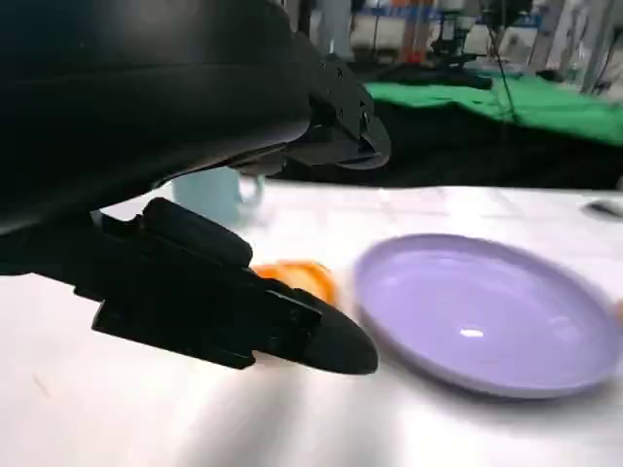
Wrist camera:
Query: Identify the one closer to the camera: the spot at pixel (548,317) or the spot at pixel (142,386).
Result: The spot at pixel (142,386).
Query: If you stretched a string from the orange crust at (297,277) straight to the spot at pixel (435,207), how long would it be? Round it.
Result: 12 inches.
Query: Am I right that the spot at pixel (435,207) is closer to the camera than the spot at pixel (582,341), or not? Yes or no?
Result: No.
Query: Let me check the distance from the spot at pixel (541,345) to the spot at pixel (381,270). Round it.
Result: 5 inches.
